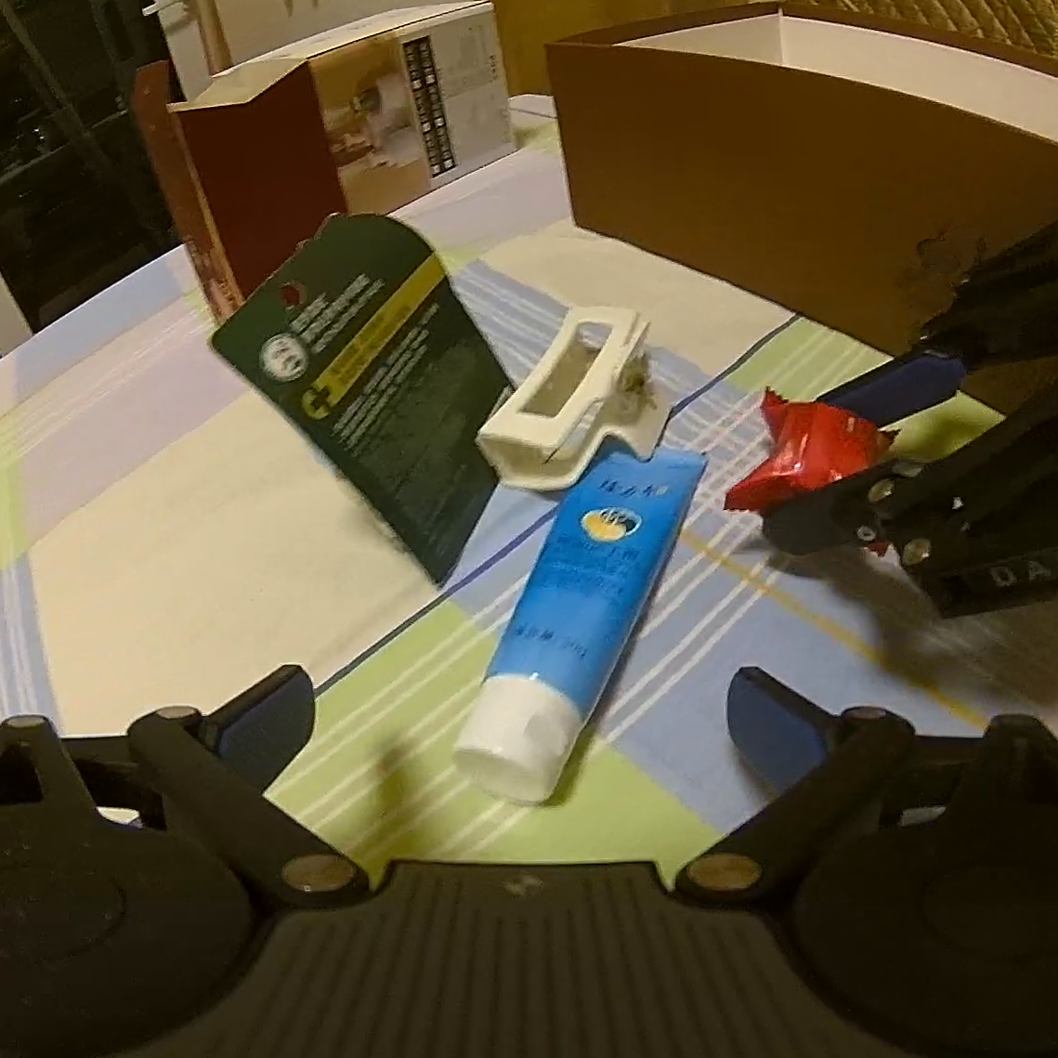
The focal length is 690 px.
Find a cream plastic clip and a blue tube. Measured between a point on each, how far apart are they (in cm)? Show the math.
Cream plastic clip: at (591, 390), depth ≈ 23.7 cm
Blue tube: at (617, 524), depth ≈ 21.7 cm
Difference in the image plane ≈ 4.6 cm
Depth difference = 23.7 - 21.7 = 2.0 cm
Straight-line distance = √(difference in the image plane² + depth difference²) = √(4.6² + 2.0²) = 5.0 cm
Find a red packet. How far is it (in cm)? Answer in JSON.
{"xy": [823, 445], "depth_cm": 18.8}
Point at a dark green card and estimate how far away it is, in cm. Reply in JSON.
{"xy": [359, 335], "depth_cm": 20.7}
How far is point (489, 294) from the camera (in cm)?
35.2
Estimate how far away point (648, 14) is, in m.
0.70
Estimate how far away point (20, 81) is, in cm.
102.9
